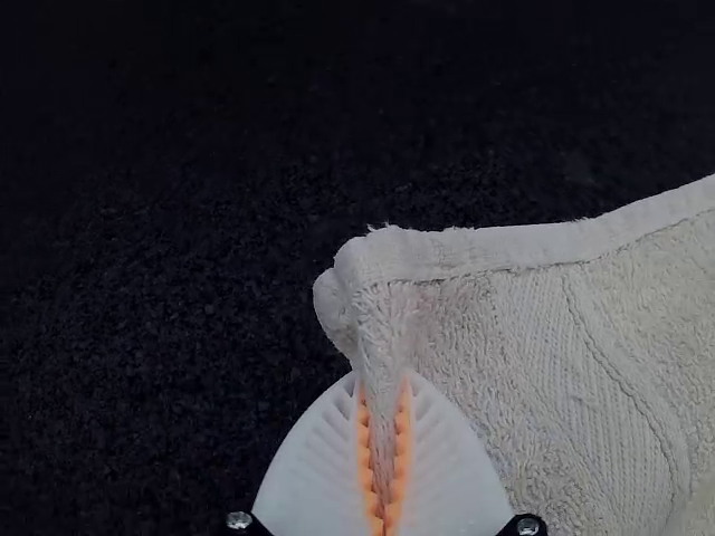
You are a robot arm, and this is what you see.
Under 10 inches from the camera, pixel (295, 300)? Yes or no? Yes
Tell me the distance from the viewpoint to pixel (74, 323). Spell it out. Six inches
Depth estimate for pixel (512, 448), please. Spell it out. Five inches
I'd like the distance from the camera to pixel (583, 207). Spell it out. Seven inches
How much is the distance from pixel (512, 448) to pixel (583, 207)? Spell it out. Three inches
